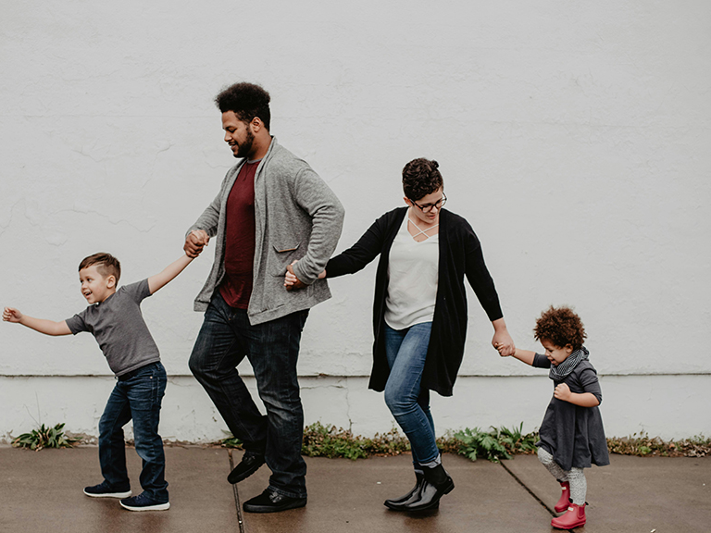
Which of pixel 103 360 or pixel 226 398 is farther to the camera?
pixel 103 360

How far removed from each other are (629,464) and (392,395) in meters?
1.96

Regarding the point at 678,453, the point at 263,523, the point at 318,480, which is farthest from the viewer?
the point at 678,453

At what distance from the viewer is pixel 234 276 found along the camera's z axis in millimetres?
3688

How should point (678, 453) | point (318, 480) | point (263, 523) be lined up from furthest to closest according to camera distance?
point (678, 453)
point (318, 480)
point (263, 523)

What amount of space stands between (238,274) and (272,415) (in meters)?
0.70

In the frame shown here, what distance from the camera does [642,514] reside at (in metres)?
3.96

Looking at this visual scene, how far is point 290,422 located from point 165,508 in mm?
743

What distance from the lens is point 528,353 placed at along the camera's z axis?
3.80 m

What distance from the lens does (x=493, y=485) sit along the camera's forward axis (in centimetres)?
426

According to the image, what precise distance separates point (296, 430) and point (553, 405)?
124 cm

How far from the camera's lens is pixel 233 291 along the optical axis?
369 cm

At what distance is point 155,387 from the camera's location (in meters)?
3.61

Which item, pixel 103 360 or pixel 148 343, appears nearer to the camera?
pixel 148 343

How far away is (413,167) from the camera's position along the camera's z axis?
357 centimetres

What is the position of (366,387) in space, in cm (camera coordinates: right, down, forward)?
(7, 76, 482)

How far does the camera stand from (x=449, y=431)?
4920 millimetres

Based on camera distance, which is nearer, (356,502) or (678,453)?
(356,502)

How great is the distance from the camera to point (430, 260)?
366 cm

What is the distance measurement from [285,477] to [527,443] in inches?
71.6

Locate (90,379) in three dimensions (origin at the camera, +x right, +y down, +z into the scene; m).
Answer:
(-1.62, 0.69, 4.63)

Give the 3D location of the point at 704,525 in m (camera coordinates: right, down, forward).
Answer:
(1.70, 1.27, 3.86)

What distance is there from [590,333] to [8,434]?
3.67 meters
